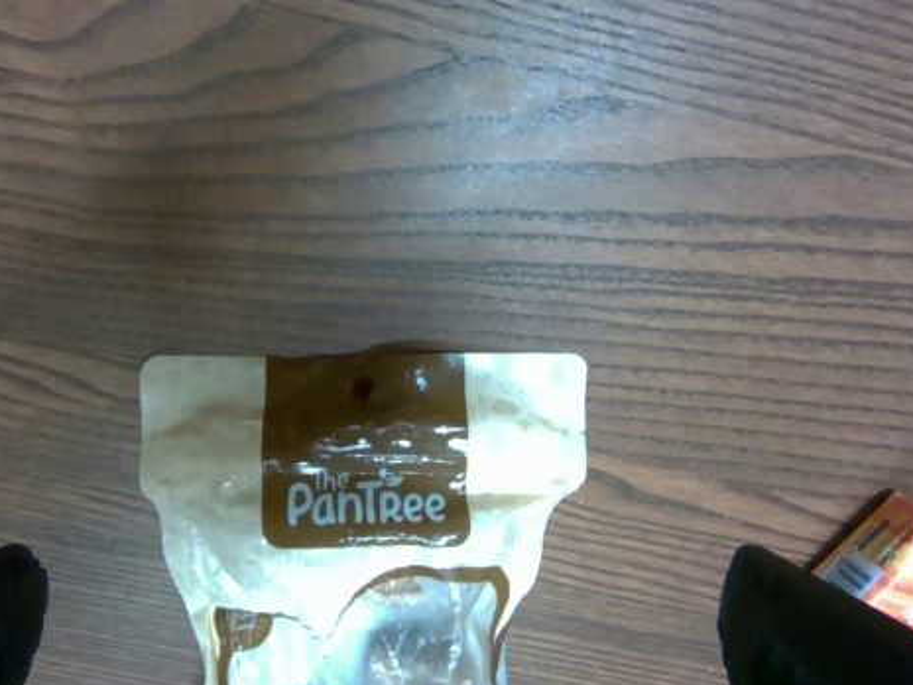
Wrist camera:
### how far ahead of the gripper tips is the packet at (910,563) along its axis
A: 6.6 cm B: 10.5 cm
B

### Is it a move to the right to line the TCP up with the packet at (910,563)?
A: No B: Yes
B

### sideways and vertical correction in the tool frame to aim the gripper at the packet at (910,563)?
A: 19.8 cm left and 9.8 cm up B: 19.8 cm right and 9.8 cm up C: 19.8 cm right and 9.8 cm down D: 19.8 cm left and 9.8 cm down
C

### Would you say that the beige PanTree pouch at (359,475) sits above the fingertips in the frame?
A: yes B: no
A

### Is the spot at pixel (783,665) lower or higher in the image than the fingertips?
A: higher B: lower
B

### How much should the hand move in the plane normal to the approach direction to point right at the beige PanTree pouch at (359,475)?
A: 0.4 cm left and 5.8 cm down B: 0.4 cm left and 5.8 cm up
A

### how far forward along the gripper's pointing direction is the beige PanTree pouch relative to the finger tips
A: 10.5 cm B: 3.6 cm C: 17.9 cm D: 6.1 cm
A

